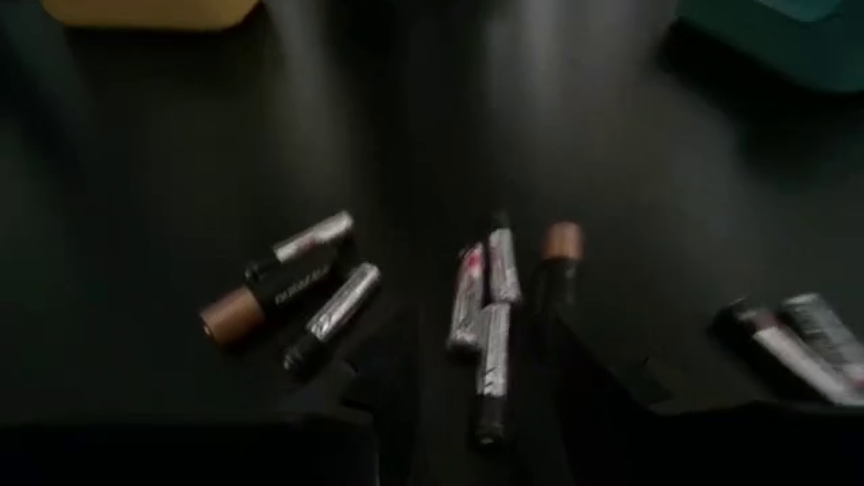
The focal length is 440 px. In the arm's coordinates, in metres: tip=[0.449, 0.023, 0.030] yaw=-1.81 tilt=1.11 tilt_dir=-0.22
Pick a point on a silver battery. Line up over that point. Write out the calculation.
Silver battery: at (463, 339)
Going straight down, the gripper lands at: (474, 376)
Error right in the picture ~ -0.003 m
Error up in the picture ~ 0.013 m
Picture right, in the arm's axes = (cos(yaw), sin(yaw)) = (cos(-1.81), sin(-1.81)) = (-0.237, -0.972)
Picture up, in the arm's axes = (-sin(yaw), cos(yaw)) = (0.972, -0.237)
Move = error right * picture right + error up * picture up = -0.003 * (-0.237, -0.972) + 0.013 * (0.972, -0.237) = (0.013, 0.000) m
Goal = tip + move = (0.449, 0.023) + (0.013, 0.000) = (0.462, 0.023) m
Distance to move = sqrt(0.013**2 + 0.000**2) = 0.013 m
Already lined up (within 0.02 m)? 0.013 < 0.02, so yes
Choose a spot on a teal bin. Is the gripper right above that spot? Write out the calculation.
Teal bin: at (799, 34)
Going straight down, the gripper lands at: (474, 376)
Error right in the picture ~ 0.183 m
Error up in the picture ~ 0.183 m
Picture right, in the arm's axes = (cos(yaw), sin(yaw)) = (cos(-1.81), sin(-1.81)) = (-0.237, -0.972)
Picture up, in the arm's axes = (-sin(yaw), cos(yaw)) = (0.972, -0.237)
Move = error right * picture right + error up * picture up = 0.183 * (-0.237, -0.972) + 0.183 * (0.972, -0.237) = (0.135, -0.221) m
Goal = tip + move = (0.449, 0.023) + (0.135, -0.221) = (0.584, -0.198) m
Distance to move = sqrt(0.135**2 + (-0.221)**2) = 0.259 m
Lined up (within 0.02 m)? 0.259 >= 0.02, so no
